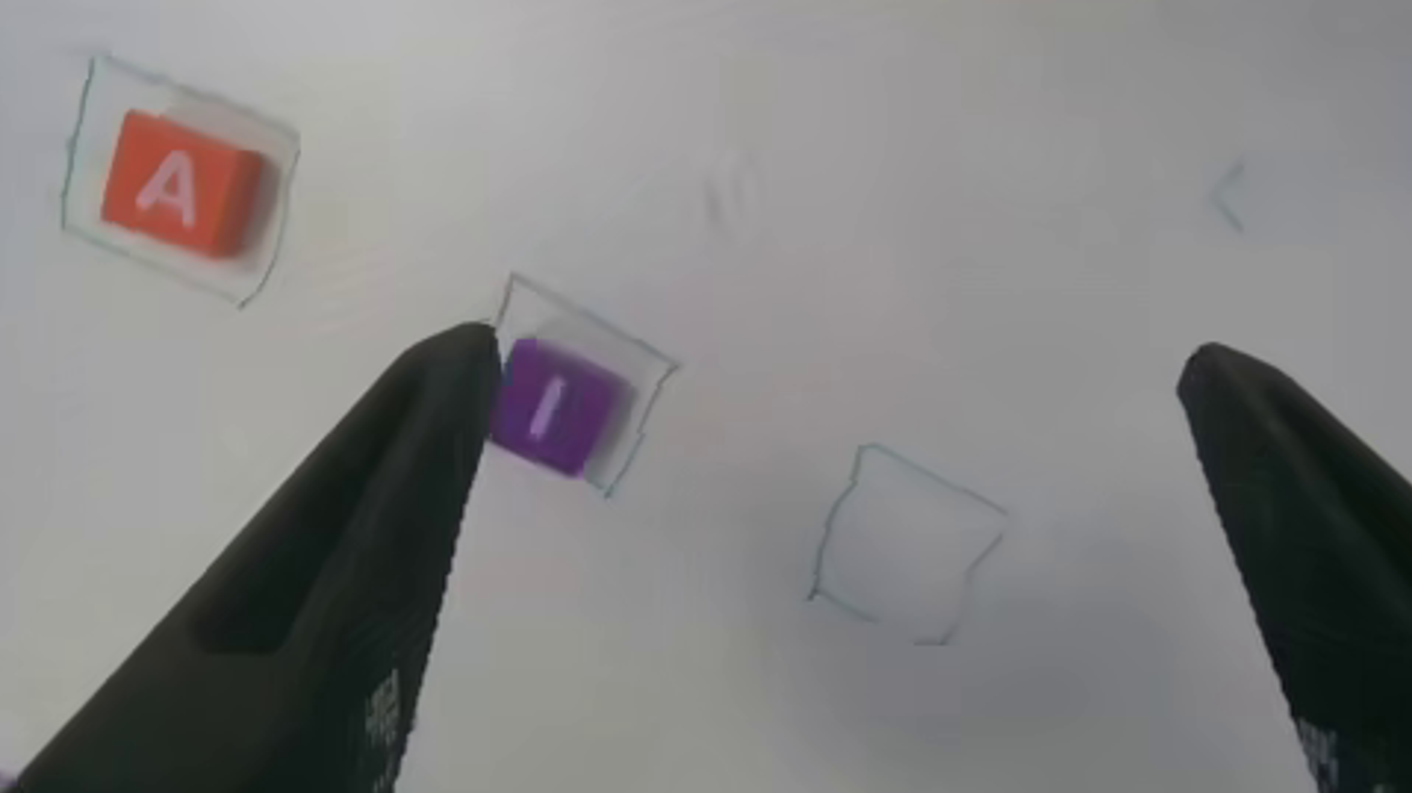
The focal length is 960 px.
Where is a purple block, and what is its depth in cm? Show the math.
Pixel: (558, 396)
Opposite edges: (525, 458), (577, 355)
Apparent size = √((577 − 525)² + (458 − 355)²) = 115 px
Actual size ≈ 3.1 cm
Distance from the camera = focal length × actual size ÷ apparent size = 960 × 3.1 ÷ 115 = 25.9 cm
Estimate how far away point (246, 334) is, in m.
0.266
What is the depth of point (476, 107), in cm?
26.0
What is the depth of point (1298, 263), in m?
0.281
